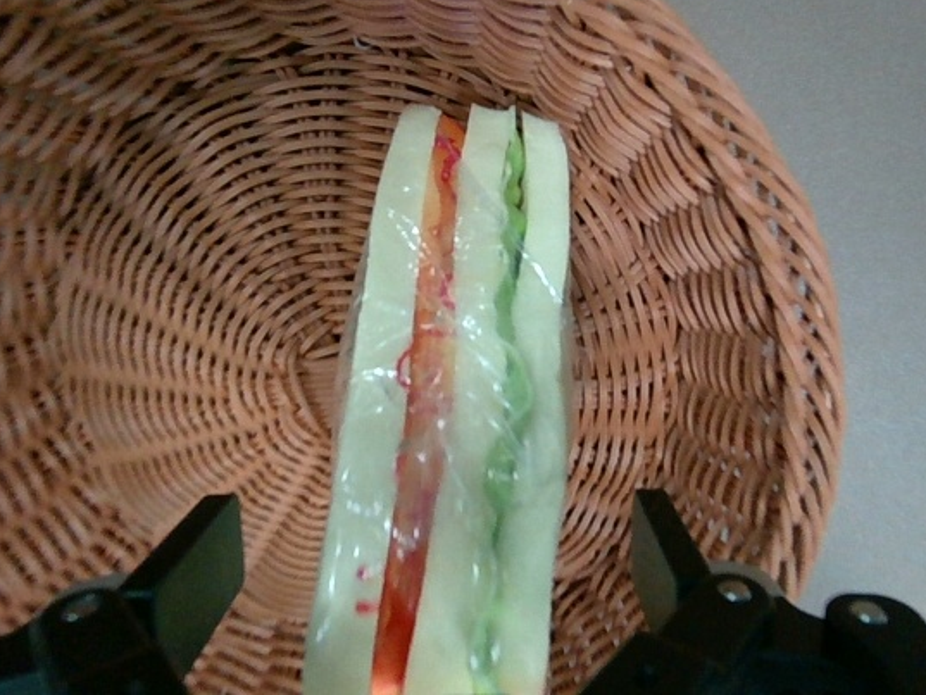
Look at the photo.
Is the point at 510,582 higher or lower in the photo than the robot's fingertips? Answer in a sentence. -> In the photo, the point at 510,582 appears lower than the robot's fingertips.
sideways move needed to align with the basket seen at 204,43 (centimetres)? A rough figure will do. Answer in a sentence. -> With respect to the gripper tips, the lateral displacement of the basket seen at 204,43 is 8 centimetres to the left.
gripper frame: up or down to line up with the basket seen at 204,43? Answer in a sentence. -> To aim directly at the basket seen at 204,43, the end effector must shift, in its own frame, up.
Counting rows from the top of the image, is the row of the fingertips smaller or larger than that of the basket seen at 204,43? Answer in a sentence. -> The row number is larger for the fingertips.
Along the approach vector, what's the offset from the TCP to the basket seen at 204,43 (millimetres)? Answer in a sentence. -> The axial distance from the jaws to the basket seen at 204,43 is 54 millimetres.
